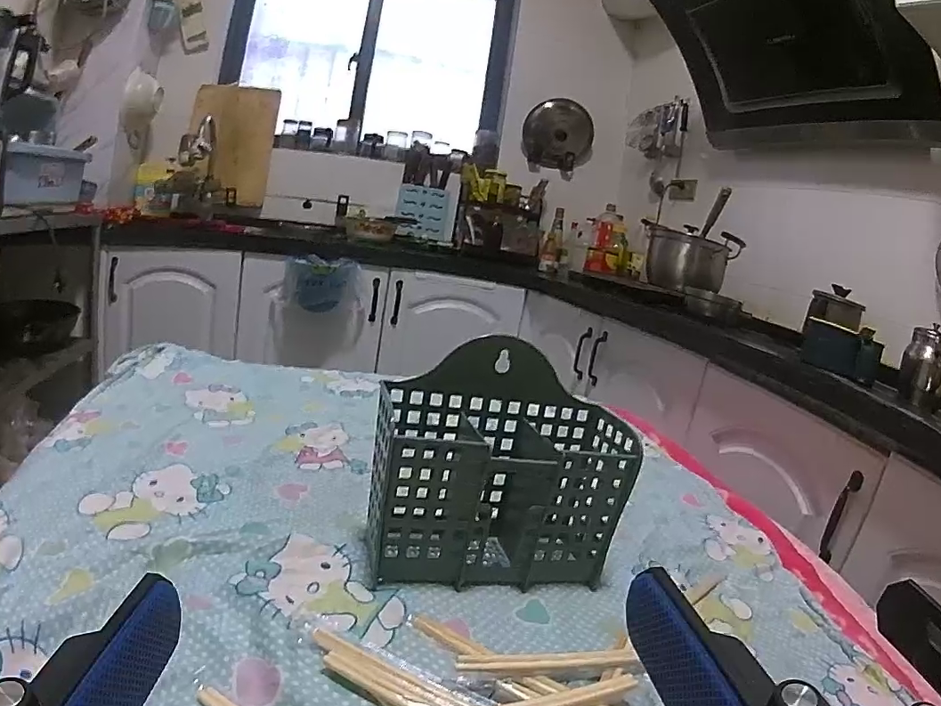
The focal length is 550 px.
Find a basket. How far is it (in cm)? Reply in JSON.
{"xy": [473, 507], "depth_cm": 34.8}
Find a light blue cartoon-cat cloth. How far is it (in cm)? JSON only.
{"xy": [215, 474], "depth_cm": 46.5}
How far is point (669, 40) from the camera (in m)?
1.55
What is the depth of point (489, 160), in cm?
193.5
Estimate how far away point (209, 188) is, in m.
1.68
